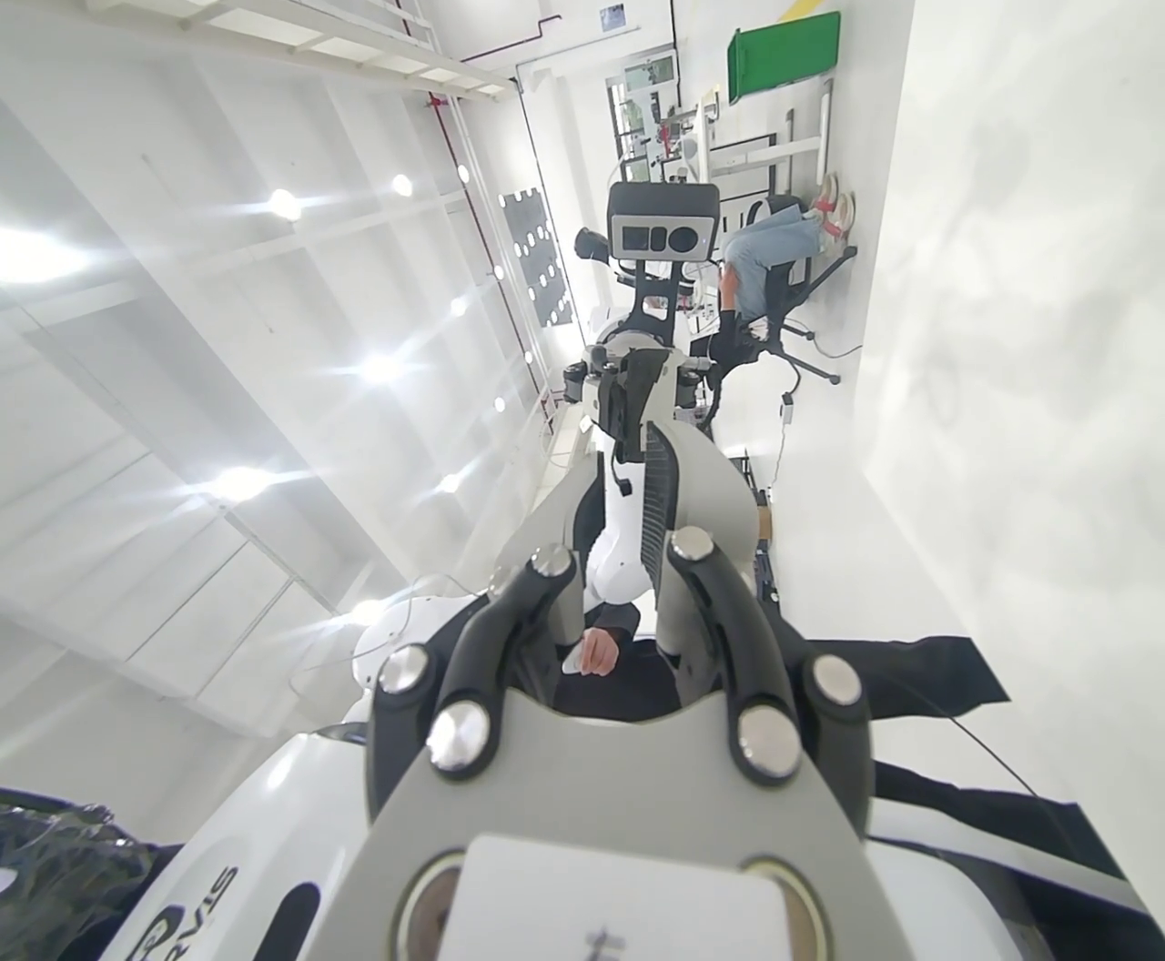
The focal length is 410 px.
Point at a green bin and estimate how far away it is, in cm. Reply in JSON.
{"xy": [766, 58], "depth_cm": 186.9}
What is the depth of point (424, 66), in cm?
487.1
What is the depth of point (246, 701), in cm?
364.6
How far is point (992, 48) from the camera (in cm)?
23.2
